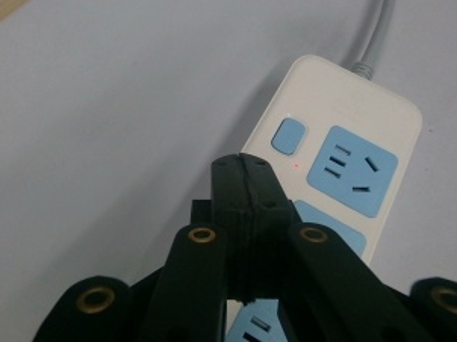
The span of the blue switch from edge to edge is 1 centimetre.
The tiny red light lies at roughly 15 centimetres from the camera.
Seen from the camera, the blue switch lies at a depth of 15 centimetres.
